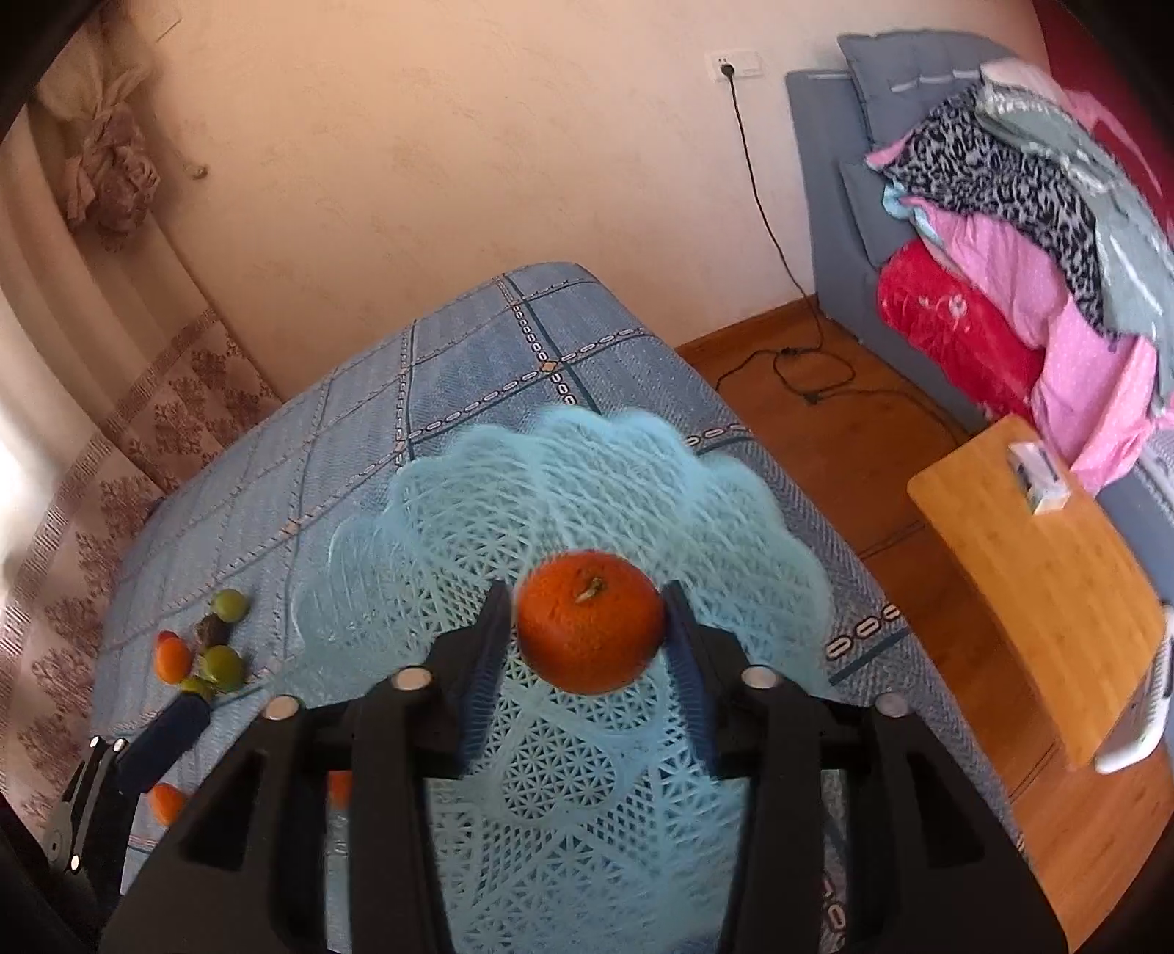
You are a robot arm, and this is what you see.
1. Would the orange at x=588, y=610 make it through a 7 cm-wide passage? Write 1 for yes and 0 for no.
1
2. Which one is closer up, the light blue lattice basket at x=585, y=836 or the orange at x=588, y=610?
The orange
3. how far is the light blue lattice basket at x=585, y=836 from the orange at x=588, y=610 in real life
10.0 cm
